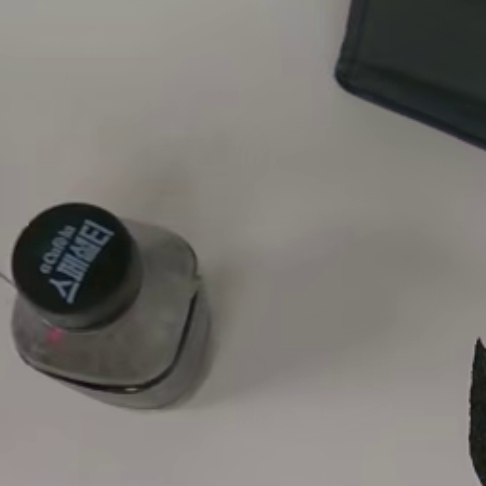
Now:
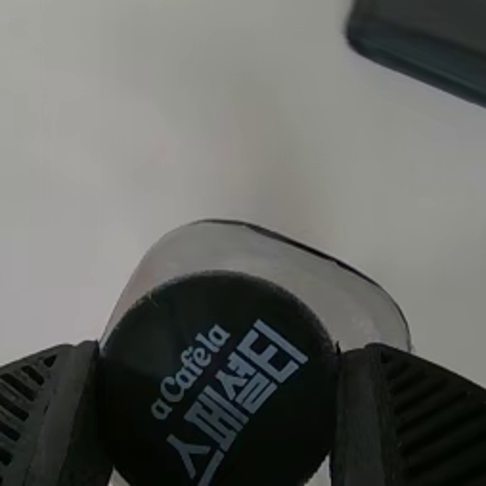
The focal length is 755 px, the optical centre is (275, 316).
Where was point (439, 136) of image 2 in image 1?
[409, 155]
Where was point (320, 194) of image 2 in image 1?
[313, 197]
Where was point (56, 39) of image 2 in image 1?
[103, 72]
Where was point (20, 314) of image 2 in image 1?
hidden
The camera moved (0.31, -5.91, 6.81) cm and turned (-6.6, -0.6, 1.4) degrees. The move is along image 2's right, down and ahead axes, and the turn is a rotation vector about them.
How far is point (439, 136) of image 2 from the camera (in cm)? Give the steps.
Match in image 1: (409, 155)
Lens distortion: small
With the camera's turn undone = (409, 155) rotated by (6.6, 0.6, -1.4) degrees = (416, 57)
Disparity in y = 57 - 136 = -79 px
Pixels from centre = 57 - 316 = -259 px
Depth = (focal length × move down - pixels from centre × move ahead) / disparity = (755 × (-5.91) - (-259) × 6.81) / (-79) = (-4462.05 - (-1763.79)) / (-79) = -2698.26 / (-79) = 34.2 cm
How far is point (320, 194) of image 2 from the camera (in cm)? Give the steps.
Match in image 1: (313, 197)
Lens distortion: small
With the camera's turn undone = (313, 197) rotated by (6.6, 0.6, -1.4) degrees = (318, 105)
Disparity in y = 105 - 194 = -89 px
Pixels from centre = 105 - 316 = -211 px
Depth = (focal length × move down - pixels from centre × move ahead) / disparity = (755 × (-5.91) - (-211) × 6.81) / (-89) = (-4462.05 - (-1436.91)) / (-89) = -3025.14 / (-89) = 34.0 cm
